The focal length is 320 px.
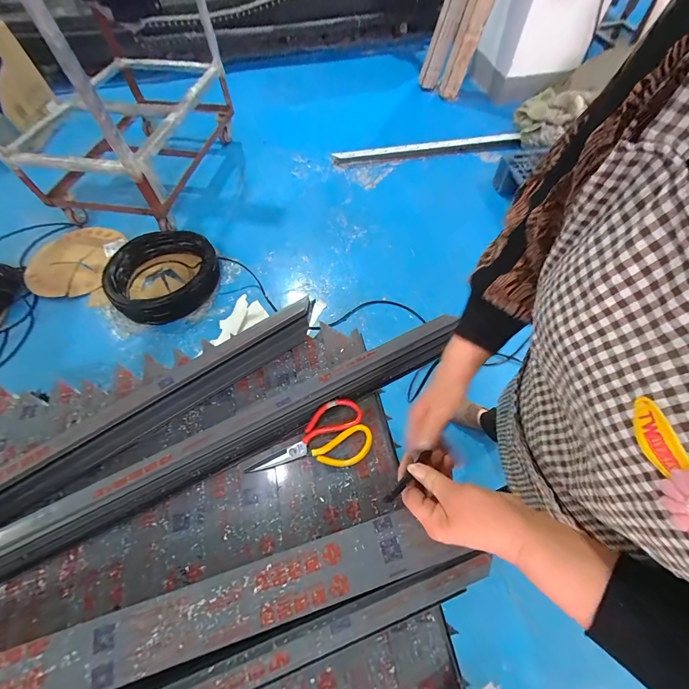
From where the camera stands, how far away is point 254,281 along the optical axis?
1499 mm

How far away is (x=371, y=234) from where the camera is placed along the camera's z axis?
1.626 metres

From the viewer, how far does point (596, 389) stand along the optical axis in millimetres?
208

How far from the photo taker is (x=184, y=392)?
56.9cm

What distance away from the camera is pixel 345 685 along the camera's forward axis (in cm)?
39.5

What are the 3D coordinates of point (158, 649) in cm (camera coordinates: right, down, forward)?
(-21.3, 34.9, 36.3)

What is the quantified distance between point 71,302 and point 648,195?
1.822m

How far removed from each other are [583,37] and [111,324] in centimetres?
296.8

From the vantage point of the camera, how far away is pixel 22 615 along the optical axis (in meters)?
0.440

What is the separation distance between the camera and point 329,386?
0.525 meters

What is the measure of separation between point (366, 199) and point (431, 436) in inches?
64.31

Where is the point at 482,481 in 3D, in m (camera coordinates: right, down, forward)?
(0.446, 0.445, 1.030)

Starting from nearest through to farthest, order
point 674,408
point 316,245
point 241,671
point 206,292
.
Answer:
point 674,408 < point 241,671 < point 206,292 < point 316,245

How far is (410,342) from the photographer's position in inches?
21.85

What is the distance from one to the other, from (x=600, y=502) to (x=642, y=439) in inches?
3.32

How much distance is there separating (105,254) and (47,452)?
1.438 metres

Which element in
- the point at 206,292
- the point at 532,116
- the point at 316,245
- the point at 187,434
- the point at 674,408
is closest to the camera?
the point at 674,408

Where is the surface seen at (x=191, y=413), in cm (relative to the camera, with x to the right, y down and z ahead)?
(-27.5, 12.5, 57.1)

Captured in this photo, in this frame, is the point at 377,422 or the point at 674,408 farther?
the point at 377,422

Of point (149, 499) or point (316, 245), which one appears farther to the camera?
point (316, 245)

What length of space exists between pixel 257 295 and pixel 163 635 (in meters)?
1.212

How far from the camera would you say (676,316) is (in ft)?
0.562

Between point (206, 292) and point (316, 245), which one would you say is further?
point (316, 245)
